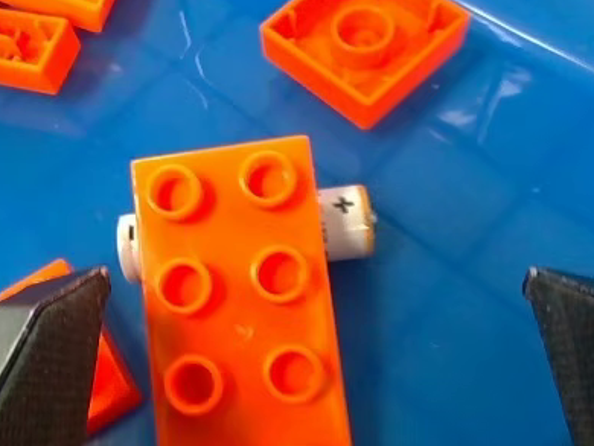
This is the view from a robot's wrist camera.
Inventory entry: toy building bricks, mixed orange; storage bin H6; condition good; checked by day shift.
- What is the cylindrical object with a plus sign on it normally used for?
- It is a battery, used to supply electrical power to small devices.
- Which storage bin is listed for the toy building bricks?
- The listed storage bin is H6.
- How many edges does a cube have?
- A cube has 12 edges.
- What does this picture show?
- Orange building bricks lie on a shiny blue surface, with a battery partly hidden under the studded one in the middle and dark gripper fingers at the sides.
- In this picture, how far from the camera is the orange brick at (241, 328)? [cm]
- 9.6 cm
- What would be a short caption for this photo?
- Orange toy bricks and a battery
